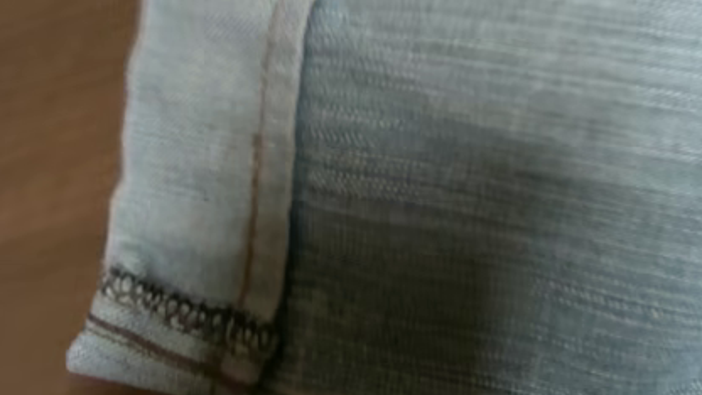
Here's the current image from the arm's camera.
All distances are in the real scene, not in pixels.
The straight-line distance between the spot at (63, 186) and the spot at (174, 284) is 3.0 cm.
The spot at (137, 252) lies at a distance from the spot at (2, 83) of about 4.4 cm.
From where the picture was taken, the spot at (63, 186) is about 11.3 cm away.
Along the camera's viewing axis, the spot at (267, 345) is 10.1 cm out.
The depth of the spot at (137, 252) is 10.7 cm.
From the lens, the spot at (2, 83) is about 11.7 cm away.
